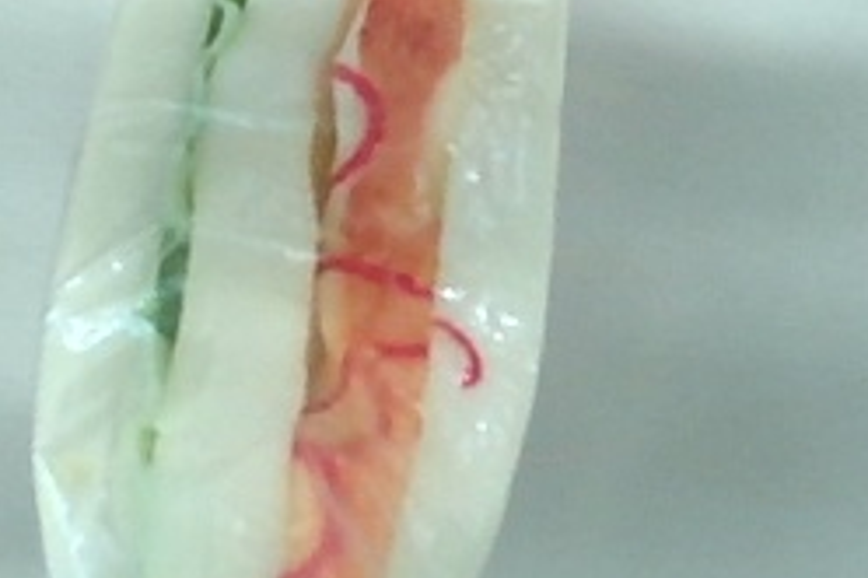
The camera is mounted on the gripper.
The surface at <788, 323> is 0.0 centimeters above the work surface.
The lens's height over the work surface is 25.5 centimeters.
